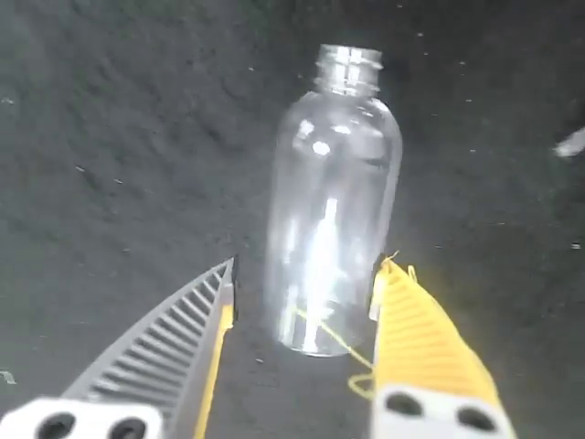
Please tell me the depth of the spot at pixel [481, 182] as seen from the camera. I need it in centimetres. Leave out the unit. 16
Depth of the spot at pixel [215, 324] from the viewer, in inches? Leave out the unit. 4
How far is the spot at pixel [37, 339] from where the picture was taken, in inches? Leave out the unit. 9
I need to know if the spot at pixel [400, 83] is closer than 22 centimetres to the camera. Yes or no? Yes.
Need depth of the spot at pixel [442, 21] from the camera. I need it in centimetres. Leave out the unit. 15
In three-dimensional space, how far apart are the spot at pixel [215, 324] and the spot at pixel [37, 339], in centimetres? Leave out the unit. 18
